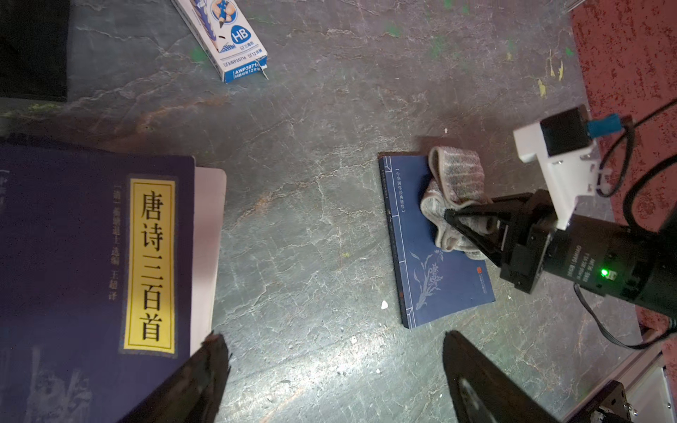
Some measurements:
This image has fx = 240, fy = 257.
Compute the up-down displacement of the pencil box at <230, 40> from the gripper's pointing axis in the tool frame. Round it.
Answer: 12 centimeters up
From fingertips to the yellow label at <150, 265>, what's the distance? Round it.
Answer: 11 centimeters
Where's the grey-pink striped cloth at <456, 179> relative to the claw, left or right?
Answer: Right
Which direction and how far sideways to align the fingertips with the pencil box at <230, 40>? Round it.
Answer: 10 centimeters to the left
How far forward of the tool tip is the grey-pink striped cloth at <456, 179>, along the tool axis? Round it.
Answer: 20 centimeters
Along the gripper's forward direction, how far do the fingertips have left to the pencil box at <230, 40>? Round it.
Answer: 20 centimeters
